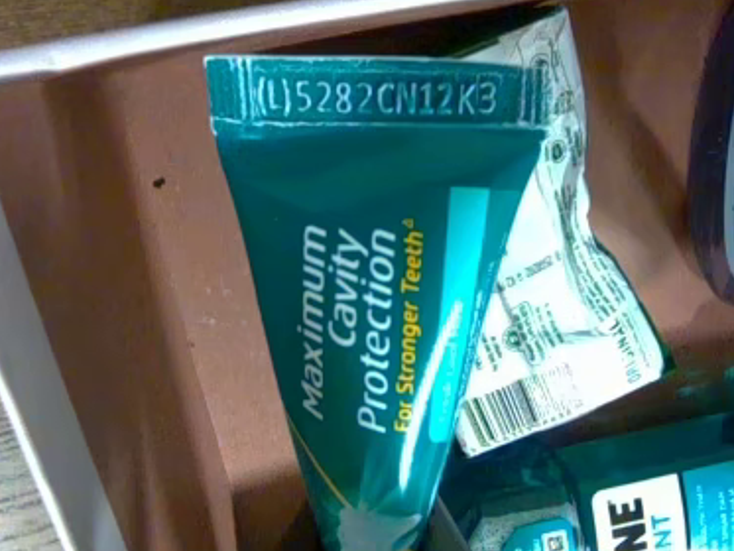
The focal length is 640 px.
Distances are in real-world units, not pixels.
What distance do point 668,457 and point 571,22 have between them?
116 millimetres

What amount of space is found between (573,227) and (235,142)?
0.295 feet

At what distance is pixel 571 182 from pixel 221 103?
90 millimetres

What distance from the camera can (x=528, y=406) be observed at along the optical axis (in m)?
0.139

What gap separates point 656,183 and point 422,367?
12.8 cm

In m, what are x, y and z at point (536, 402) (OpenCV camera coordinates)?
(0.037, 0.028, 0.139)

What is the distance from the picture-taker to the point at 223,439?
6.66 inches

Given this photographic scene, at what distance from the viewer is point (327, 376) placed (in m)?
0.066

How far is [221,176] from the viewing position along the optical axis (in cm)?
14.9

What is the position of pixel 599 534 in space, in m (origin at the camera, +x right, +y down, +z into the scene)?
(0.059, 0.066, 0.158)

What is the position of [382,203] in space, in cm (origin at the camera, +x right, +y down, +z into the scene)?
(0.2, -0.7, 6.1)

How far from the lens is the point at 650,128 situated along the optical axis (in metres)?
0.162

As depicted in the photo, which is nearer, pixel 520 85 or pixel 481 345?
pixel 520 85

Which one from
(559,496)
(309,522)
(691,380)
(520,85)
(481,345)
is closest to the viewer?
(520,85)

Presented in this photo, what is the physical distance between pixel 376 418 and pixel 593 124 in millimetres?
121

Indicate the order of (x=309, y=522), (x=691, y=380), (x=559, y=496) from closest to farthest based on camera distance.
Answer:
(x=309, y=522)
(x=559, y=496)
(x=691, y=380)

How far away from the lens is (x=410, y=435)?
0.220ft

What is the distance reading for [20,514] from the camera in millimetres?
166

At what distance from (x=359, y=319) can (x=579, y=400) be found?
0.096 meters

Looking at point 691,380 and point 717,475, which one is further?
point 691,380

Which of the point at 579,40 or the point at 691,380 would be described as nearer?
the point at 579,40

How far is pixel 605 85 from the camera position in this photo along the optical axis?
0.515ft

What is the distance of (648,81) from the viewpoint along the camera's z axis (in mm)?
158
